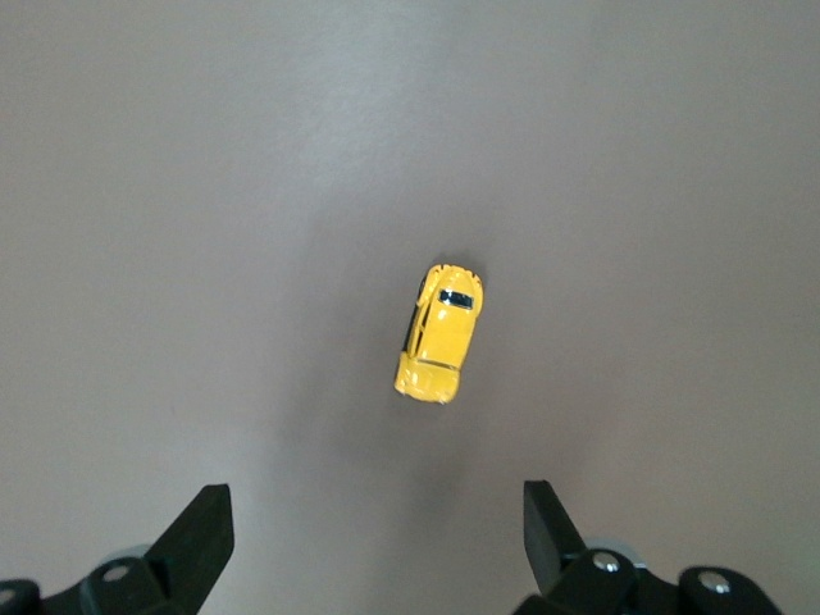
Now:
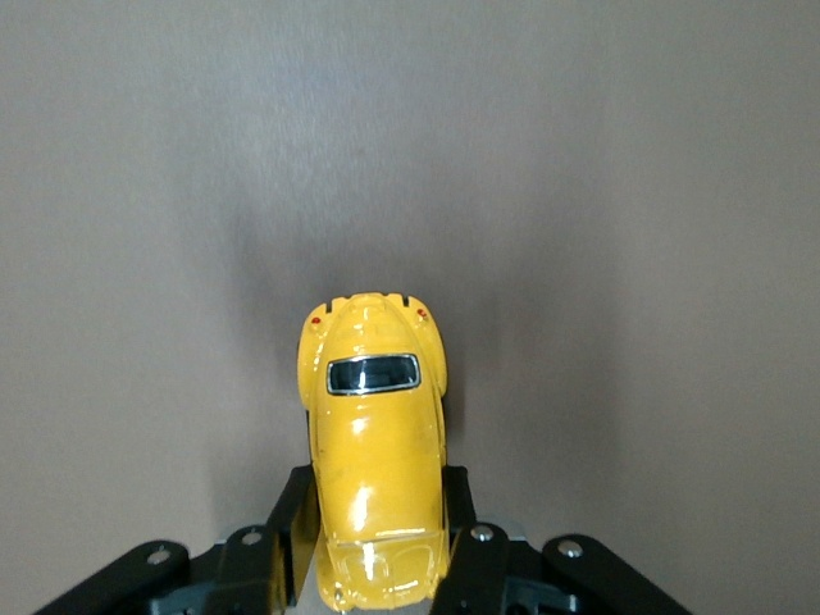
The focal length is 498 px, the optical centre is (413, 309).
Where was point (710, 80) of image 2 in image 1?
[659, 192]
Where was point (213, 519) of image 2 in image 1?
[375, 284]
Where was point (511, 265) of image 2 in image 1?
[548, 231]
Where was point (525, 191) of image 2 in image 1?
[567, 203]
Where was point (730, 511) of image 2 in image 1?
[588, 379]
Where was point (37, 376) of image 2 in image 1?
[333, 188]
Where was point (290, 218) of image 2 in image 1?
[470, 170]
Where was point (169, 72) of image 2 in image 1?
[451, 88]
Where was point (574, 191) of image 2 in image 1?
[586, 212]
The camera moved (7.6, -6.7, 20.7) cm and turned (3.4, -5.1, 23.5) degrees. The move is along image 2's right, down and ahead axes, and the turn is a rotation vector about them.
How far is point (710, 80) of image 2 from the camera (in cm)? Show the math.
In image 1: (659, 192)
Lens distortion: small
Without the rotation = (659, 192) rotated by (-3.4, 5.1, -23.5) degrees = (646, 118)
Disparity in x = 646 − 710 = -64 px
Pixels from centre = 646 − 413 = 233 px
Depth = (focal length × move right − pixels from centre × move ahead) / disparity = (498 × 7.6 − 233 × 20.7) / (-64) = (3784.8 − 4823.1) / (-64) = -1038.3 / (-64) = 16.2 cm
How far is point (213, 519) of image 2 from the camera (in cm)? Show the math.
In image 1: (375, 284)
Lens distortion: small
Without the rotation = (375, 284) rotated by (-3.4, 5.1, -23.5) degrees = (417, 321)
Disparity in x = 417 − 213 = 204 px
Pixels from centre = 417 − 413 = 4 px
Depth = (focal length × move right − pixels from centre × move ahead) / disparity = (498 × 7.6 − 4 × 20.7) / 204 = (3784.8 − 82.8) / 204 = 3702 / 204 = 18.1 cm
